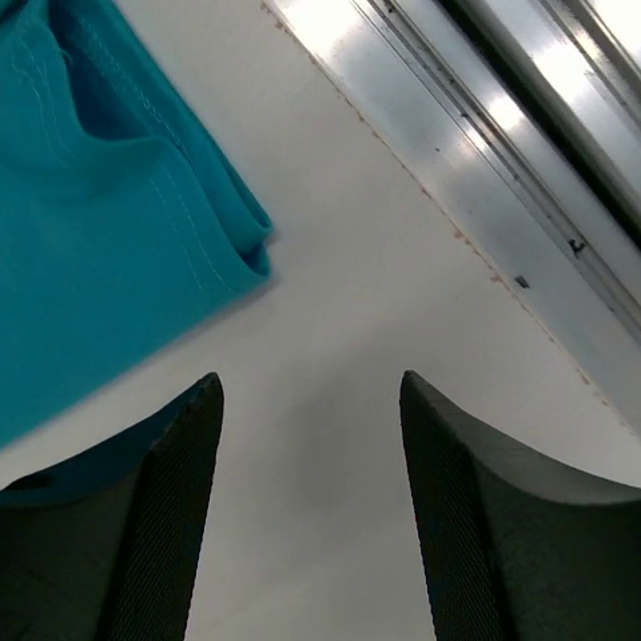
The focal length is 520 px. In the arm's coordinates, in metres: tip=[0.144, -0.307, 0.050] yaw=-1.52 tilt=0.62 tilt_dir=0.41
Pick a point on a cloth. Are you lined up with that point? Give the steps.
Cloth: at (68, 219)
Where the gripper would land if lowered straight down: (328, 333)
Gap right in the picture: about -0.091 m
Gap up in the picture: about 0.039 m
Picture right, in the arm's axes = (cos(yaw), sin(yaw)) = (cos(-1.52), sin(-1.52)) = (0.051, -0.999)
Picture up, in the arm's axes = (-sin(yaw), cos(yaw)) = (0.999, 0.051)
Move = gap right * picture right + gap up * picture up = -0.091 * (0.051, -0.999) + 0.039 * (0.999, 0.051) = (0.034, 0.093) m
Goal = tip + move = (0.144, -0.307) + (0.034, 0.093) = (0.178, -0.214) m
Length of the move = sqrt(0.034^2 + 0.093^2) = 0.099 m
Lined up (within 0.02 m)? 0.099 >= 0.02, so no
